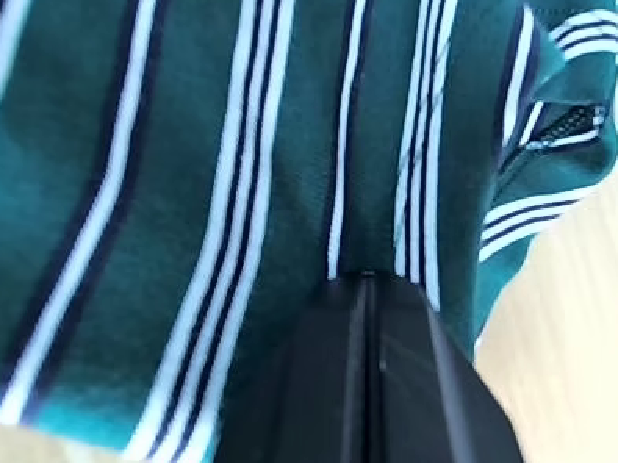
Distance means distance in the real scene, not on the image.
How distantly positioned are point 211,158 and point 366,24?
4.5 centimetres

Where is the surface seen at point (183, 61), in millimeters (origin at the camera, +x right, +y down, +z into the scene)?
(-23, -31, 90)

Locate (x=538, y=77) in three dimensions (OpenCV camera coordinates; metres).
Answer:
(0.053, -0.035, 0.109)

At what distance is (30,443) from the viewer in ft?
0.292

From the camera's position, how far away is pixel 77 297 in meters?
0.082

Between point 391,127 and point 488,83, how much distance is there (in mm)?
24

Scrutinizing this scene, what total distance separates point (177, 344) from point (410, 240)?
0.051m

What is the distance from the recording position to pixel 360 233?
0.319ft

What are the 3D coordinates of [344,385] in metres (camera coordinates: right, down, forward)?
(0.005, 0.020, 0.061)

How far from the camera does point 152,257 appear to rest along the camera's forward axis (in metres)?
0.084

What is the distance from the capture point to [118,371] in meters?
0.080

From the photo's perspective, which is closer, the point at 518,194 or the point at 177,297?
the point at 177,297

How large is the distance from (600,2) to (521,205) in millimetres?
59

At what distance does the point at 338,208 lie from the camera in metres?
0.097

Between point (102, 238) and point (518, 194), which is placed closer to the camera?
point (102, 238)

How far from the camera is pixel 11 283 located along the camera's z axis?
8.4cm

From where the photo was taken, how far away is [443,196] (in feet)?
0.333

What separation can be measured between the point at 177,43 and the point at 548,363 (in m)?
0.131

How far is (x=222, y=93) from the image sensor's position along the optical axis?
0.298 ft
